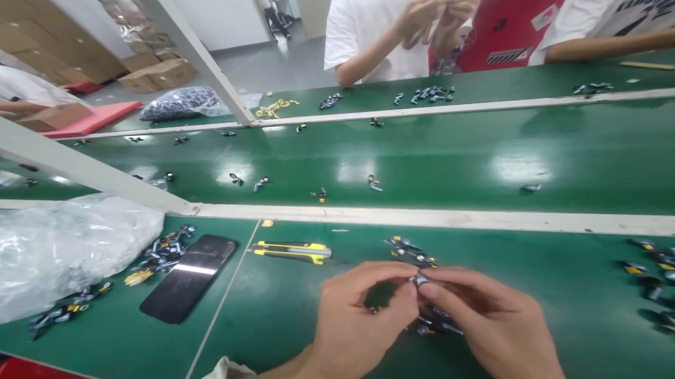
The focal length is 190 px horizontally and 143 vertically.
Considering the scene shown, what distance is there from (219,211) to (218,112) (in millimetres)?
634

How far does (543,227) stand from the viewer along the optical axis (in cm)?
30.8

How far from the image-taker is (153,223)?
1.344 ft

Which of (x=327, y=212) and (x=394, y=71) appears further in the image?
(x=394, y=71)

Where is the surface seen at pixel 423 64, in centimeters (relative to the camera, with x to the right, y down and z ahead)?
(35.5, -68.0, 77.8)

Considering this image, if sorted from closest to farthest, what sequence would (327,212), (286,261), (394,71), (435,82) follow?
(286,261), (327,212), (394,71), (435,82)

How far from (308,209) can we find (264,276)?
167 millimetres

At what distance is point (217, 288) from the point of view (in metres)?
0.31

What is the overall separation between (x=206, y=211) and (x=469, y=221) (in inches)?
20.87

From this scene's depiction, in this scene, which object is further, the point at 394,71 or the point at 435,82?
the point at 435,82

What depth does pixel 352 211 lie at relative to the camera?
14.75 inches

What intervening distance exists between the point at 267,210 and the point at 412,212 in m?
0.29

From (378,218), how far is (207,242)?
1.098 feet

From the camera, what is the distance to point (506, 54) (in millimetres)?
1833

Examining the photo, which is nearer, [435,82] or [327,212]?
[327,212]

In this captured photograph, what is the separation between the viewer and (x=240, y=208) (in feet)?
1.39

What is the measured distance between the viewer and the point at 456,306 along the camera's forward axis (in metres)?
0.16

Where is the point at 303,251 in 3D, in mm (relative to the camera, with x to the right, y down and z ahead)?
(-57, 136, 319)

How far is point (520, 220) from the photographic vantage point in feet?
1.04

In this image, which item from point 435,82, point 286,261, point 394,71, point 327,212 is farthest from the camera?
point 435,82

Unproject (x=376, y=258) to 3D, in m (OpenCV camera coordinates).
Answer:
(0.063, 0.145, 0.307)

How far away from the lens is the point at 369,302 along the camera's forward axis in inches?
8.20

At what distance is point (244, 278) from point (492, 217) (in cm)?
43.8
